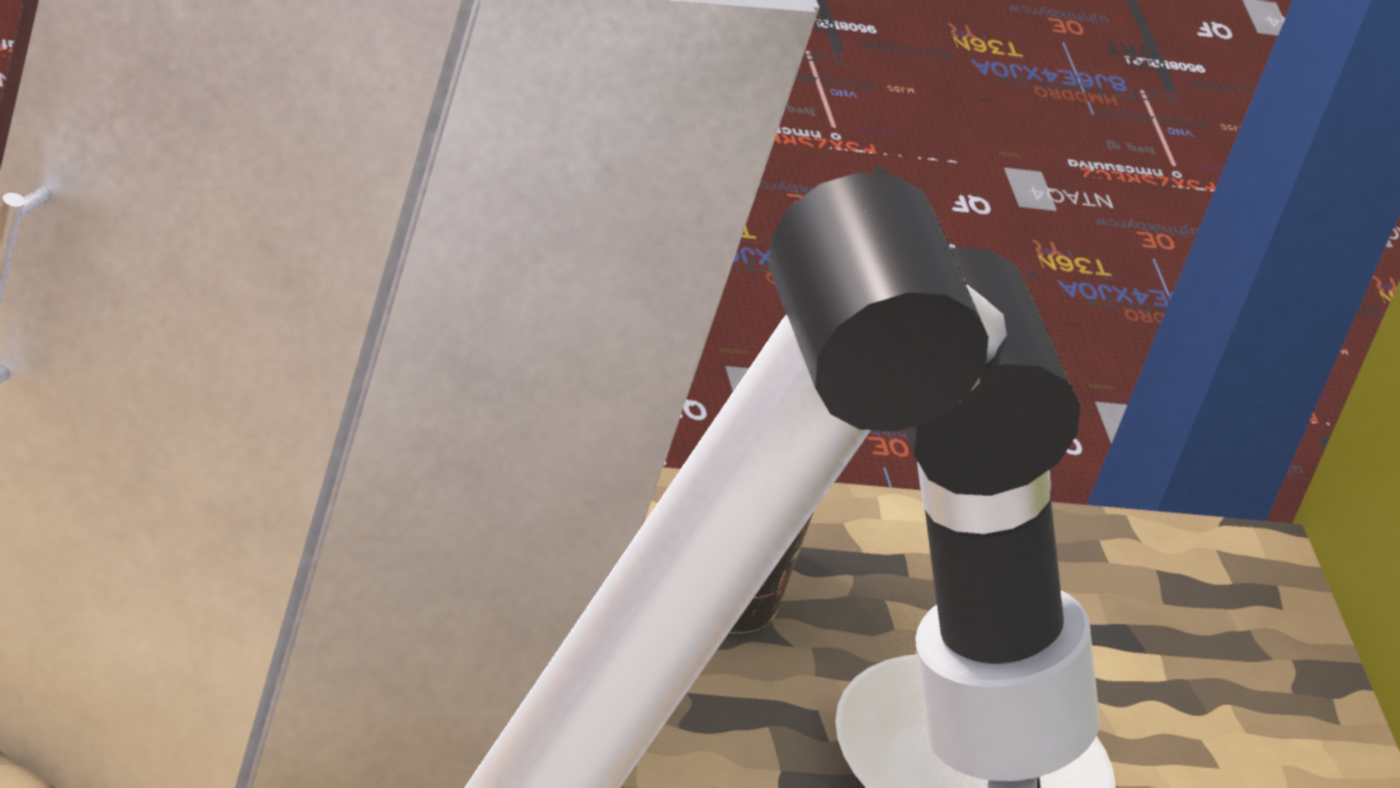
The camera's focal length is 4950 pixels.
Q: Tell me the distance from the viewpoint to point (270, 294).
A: 2.45 m
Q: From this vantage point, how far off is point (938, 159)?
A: 4.93 m
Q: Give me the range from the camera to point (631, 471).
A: 2.54 m
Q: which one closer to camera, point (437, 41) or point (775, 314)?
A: point (437, 41)
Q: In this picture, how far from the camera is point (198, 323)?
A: 2.49 m
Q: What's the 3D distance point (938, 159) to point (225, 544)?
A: 2.46 m
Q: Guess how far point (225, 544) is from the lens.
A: 2.54 m
